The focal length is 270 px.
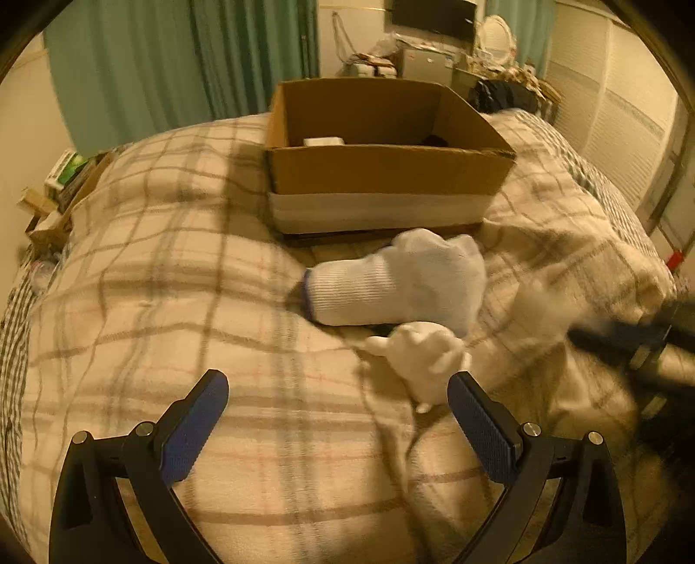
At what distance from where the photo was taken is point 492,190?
0.204 m

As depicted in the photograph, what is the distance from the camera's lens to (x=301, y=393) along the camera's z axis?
126 mm

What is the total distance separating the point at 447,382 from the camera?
139 mm

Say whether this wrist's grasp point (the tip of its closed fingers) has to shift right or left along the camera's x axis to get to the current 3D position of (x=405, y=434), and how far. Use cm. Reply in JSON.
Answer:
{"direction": "right", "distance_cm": 3.9}

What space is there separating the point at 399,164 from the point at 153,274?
0.191m

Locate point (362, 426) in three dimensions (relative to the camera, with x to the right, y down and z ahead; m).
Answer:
(0.013, 0.067, 0.127)

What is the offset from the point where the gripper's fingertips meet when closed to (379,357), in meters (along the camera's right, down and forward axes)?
(0.027, 0.003, 0.033)

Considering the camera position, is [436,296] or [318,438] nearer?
[318,438]

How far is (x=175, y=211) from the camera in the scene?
0.661 feet

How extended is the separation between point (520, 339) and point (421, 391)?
0.270 ft

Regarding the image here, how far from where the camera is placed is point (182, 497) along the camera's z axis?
0.070 meters

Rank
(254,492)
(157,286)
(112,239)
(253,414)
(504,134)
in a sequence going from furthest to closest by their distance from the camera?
(504,134), (112,239), (157,286), (253,414), (254,492)

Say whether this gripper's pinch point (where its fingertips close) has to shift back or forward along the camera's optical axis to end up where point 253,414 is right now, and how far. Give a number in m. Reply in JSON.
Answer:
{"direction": "back", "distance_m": 0.022}

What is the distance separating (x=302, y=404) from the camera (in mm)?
121

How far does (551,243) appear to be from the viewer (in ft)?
0.589

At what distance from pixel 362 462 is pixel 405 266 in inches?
4.47

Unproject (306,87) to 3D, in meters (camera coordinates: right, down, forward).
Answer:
(-0.038, -0.254, 0.249)

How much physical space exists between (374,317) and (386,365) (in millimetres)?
32

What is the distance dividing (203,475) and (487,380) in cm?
17.2

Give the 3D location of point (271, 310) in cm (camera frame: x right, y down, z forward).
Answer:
(-4.3, 0.9, 17.2)

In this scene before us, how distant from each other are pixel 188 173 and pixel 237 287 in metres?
0.155

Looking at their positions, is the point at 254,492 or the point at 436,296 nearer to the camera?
the point at 254,492

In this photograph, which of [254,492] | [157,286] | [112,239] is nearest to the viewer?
[254,492]

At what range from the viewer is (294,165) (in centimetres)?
16.9

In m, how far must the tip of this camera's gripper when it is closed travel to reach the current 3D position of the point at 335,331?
0.054

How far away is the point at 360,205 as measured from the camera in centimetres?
20.9

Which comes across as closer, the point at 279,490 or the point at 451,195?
the point at 279,490
